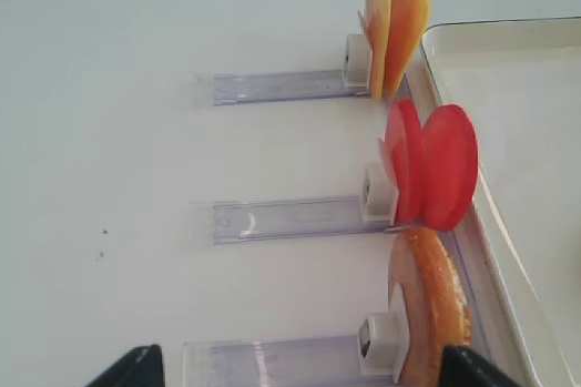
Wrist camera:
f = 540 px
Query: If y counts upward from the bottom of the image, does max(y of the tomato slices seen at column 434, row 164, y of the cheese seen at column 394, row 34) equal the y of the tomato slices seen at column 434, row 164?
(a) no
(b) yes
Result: a
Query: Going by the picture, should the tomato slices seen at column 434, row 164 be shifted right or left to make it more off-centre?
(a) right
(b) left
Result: a
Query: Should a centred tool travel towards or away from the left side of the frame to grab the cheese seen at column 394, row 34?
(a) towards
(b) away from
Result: b
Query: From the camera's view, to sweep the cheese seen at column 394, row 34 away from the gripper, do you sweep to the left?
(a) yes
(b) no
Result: b
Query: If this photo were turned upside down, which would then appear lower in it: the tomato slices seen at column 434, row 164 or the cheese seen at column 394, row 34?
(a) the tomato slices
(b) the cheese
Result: b
